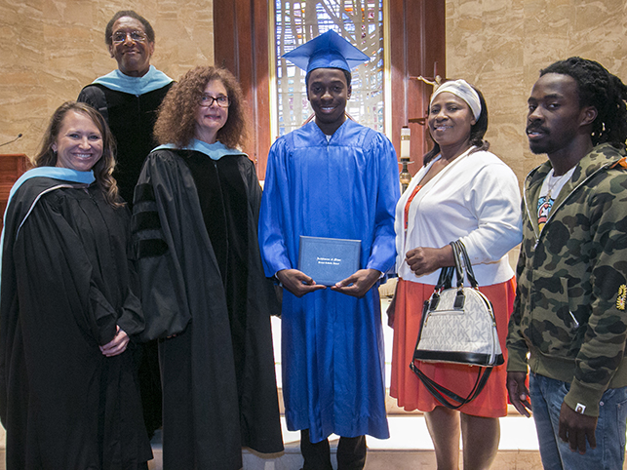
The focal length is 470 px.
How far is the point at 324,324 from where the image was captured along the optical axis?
211cm

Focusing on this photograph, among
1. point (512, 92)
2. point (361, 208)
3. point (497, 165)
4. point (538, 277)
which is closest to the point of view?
point (538, 277)

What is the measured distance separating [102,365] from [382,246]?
1.28 metres

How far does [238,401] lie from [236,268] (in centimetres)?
60

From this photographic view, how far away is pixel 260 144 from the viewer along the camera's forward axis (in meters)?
6.76

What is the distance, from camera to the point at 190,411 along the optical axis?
2.03 meters

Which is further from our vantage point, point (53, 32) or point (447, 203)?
point (53, 32)

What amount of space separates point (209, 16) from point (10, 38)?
118 inches

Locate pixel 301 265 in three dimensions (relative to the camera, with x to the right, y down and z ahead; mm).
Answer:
(-50, 132, 2020)

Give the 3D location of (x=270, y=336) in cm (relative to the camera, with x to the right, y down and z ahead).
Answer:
(-20, 47, 219)

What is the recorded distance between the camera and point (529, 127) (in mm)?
1431

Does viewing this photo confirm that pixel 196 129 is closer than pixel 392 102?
Yes

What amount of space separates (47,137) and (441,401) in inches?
76.8

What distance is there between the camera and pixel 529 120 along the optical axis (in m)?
1.43

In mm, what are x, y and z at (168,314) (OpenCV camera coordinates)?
(-594, 325, 1924)

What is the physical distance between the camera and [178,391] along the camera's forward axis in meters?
2.02

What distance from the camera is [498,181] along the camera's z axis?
1.76 metres

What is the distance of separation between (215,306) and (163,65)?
5.08 m

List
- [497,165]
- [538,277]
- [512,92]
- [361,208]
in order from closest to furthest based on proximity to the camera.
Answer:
1. [538,277]
2. [497,165]
3. [361,208]
4. [512,92]

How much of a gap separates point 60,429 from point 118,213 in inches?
34.9

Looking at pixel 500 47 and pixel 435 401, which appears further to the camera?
pixel 500 47

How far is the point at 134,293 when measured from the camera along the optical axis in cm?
201

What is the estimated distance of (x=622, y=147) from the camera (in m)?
1.35
